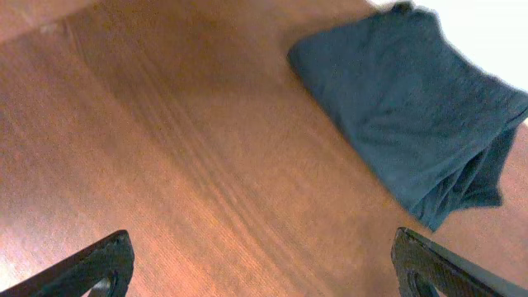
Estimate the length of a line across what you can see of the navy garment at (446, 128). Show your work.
Physical size ~ 26.8 cm
Opposite edges: (358, 22), (497, 189)
Size in the image = sqrt((497 - 358)**2 + (189 - 22)**2) = 217 px
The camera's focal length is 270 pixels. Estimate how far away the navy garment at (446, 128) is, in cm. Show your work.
Distance from the camera = focal length * physical size / size in the image = 270 * 26.8 / 217 = 33.3 cm
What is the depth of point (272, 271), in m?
0.27
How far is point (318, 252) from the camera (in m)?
0.28
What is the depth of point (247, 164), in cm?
30.9
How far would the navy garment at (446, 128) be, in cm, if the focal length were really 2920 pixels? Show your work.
Distance from the camera = focal length * physical size / size in the image = 2920 * 26.8 / 217 = 360.6 cm
